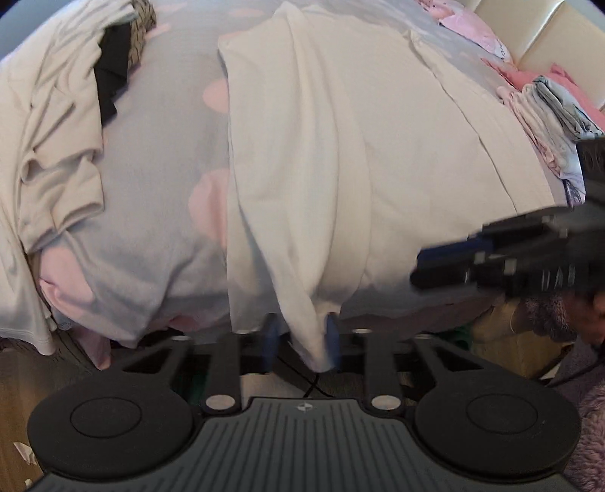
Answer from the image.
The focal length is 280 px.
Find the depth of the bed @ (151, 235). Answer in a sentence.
The estimated depth of the bed @ (151, 235) from the camera is 0.180 metres.
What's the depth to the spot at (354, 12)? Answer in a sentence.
The distance from the camera to the spot at (354, 12) comes out to 0.481 metres.
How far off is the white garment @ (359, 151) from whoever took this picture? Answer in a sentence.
The distance from the camera to the white garment @ (359, 151) is 0.237 metres.
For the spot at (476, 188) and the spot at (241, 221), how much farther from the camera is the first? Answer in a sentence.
In this image, the spot at (476, 188) is behind the spot at (241, 221) by roughly 0.076 metres.
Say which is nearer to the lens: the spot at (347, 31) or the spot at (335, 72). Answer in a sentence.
For the spot at (347, 31) versus the spot at (335, 72), closer to the camera is the spot at (335, 72).
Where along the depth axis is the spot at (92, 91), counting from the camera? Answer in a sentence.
Seen from the camera, the spot at (92, 91) lies at a depth of 0.189 metres.
